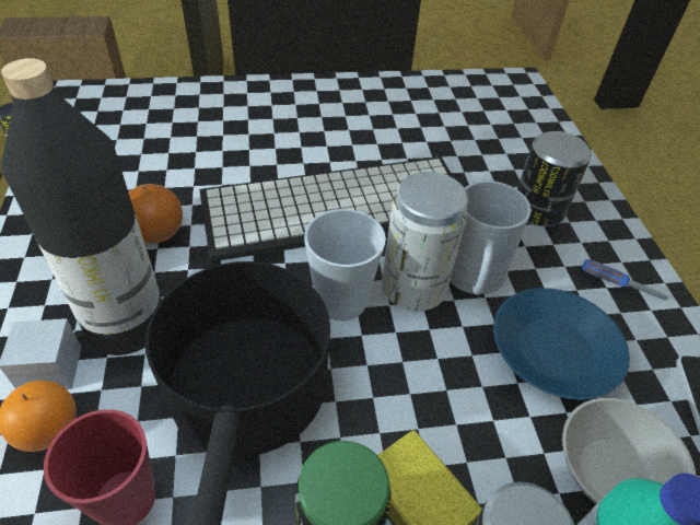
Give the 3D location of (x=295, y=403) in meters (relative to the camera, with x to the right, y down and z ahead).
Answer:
(-0.048, 0.125, 0.512)

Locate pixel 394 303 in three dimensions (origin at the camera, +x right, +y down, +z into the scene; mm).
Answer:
(52, 48, 678)

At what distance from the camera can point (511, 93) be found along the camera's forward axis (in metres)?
1.019

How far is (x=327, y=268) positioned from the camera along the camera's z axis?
1.920 feet

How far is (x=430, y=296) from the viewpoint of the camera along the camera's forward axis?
2.153ft

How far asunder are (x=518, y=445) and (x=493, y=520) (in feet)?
0.595

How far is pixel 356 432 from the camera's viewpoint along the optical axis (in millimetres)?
573

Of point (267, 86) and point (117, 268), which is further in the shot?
point (267, 86)

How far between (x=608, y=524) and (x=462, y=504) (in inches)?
4.96

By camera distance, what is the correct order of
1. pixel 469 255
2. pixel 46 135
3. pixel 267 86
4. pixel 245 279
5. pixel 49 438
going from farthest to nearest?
pixel 267 86 > pixel 469 255 > pixel 245 279 > pixel 49 438 > pixel 46 135

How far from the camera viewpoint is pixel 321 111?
95.3cm

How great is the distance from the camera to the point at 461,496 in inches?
19.51

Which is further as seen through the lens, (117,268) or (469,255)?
(469,255)

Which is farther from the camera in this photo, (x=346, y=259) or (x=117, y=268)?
(x=346, y=259)

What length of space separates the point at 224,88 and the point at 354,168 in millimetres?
316

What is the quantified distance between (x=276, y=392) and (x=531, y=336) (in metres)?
0.295

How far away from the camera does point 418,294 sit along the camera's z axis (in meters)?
0.650

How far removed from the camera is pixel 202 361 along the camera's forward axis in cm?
61.5

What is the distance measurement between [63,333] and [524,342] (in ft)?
1.612

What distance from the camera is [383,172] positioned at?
825mm

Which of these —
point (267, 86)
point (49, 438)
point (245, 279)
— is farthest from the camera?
point (267, 86)

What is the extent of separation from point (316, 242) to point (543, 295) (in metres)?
0.277

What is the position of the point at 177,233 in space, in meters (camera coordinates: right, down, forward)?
(-0.224, -0.038, 0.747)
